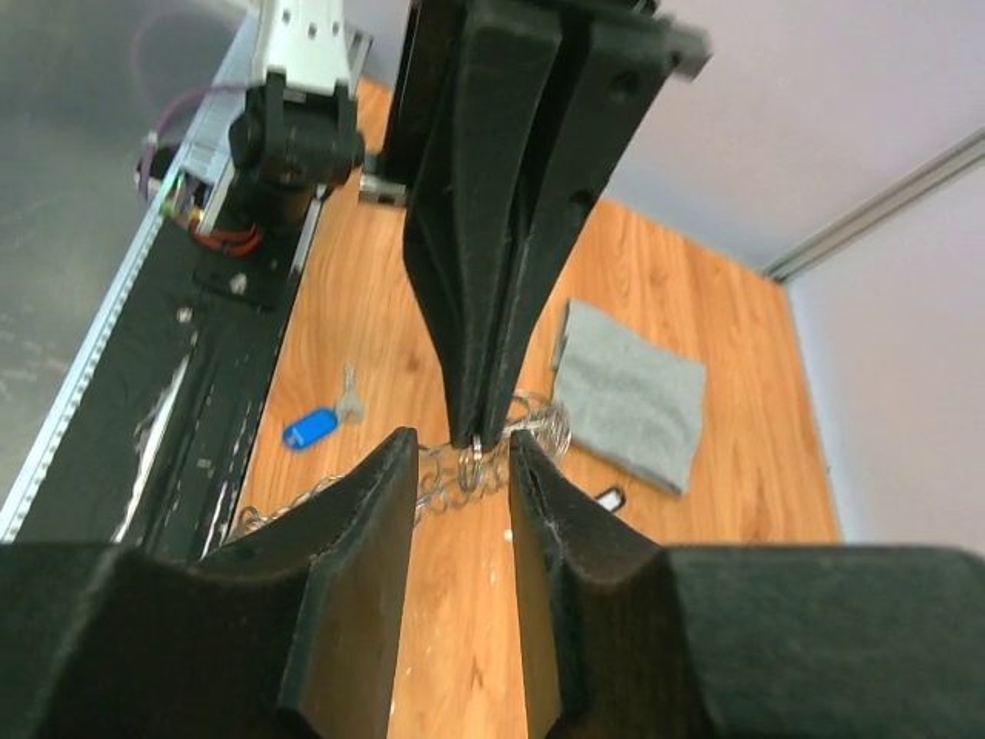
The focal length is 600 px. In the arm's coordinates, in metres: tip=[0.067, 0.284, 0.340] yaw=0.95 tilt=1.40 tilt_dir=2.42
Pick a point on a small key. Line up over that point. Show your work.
Small key: at (350, 408)
Where the gripper would land: (234, 601)
Offset right in the image ≈ 0.063 m
Offset up in the image ≈ 0.154 m
Image right, in the arm's axes = (cos(yaw), sin(yaw)) = (cos(0.95), sin(0.95)) = (0.582, 0.813)
Image up, in the arm's axes = (-sin(yaw), cos(yaw)) = (-0.813, 0.582)
Move = offset right × image right + offset up × image up = 0.063 × (0.582, 0.813) + 0.154 × (-0.813, 0.582) = (-0.089, 0.141) m
New position = tip + move = (0.067, 0.284) + (-0.089, 0.141) = (-0.022, 0.425) m
Distance to move = √((-0.089)² + 0.141²) = 0.167 m
Lined up before moving (within 0.02 m)? 0.167 ≥ 0.02, so no
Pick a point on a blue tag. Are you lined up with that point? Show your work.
Blue tag: at (319, 422)
Where the gripper would land: (234, 601)
Offset right in the image ≈ 0.038 m
Offset up in the image ≈ 0.136 m
Image right, in the arm's axes = (cos(yaw), sin(yaw)) = (cos(0.95), sin(0.95)) = (0.582, 0.813)
Image up, in the arm's axes = (-sin(yaw), cos(yaw)) = (-0.813, 0.582)
Move = offset right × image right + offset up × image up = 0.038 × (0.582, 0.813) + 0.136 × (-0.813, 0.582) = (-0.088, 0.110) m
New position = tip + move = (0.067, 0.284) + (-0.088, 0.110) = (-0.021, 0.394) m
Distance to move = √((-0.088)² + 0.110²) = 0.141 m
Lined up (within 0.02 m)? 0.141 ≥ 0.02, so no
